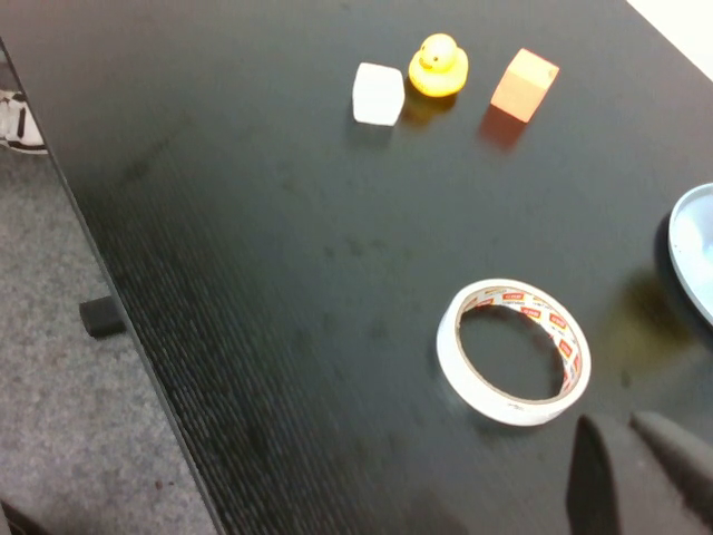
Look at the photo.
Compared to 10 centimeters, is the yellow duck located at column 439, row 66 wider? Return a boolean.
false
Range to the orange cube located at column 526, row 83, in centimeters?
50.5 centimeters
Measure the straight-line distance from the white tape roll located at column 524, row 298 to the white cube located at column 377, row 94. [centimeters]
17.4 centimeters
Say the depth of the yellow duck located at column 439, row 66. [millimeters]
497 millimeters
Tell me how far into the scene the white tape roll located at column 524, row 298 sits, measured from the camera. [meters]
0.415 meters
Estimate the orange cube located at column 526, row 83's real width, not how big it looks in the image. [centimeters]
3.3 centimeters
